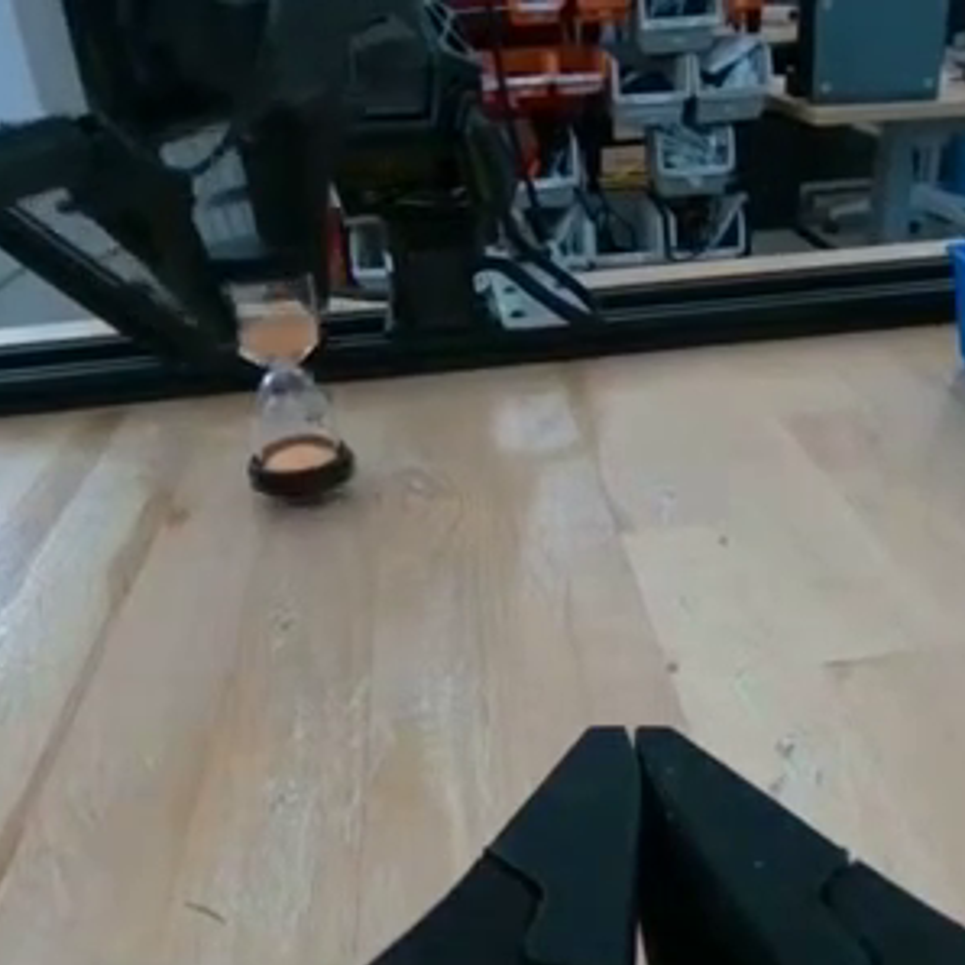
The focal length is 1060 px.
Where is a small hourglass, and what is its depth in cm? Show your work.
Location: (302, 467)
Opposite edges: (283, 280), (304, 499)
Apparent size = √((304 − 283)² + (499 − 280)²) = 220 px
True size ≈ 9.2 cm
Distance = focal length × true size / apparent size = 1060 × 9.2 / 220 = 44.3 cm
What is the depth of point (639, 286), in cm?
63.2
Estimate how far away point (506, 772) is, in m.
0.297
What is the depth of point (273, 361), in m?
0.432
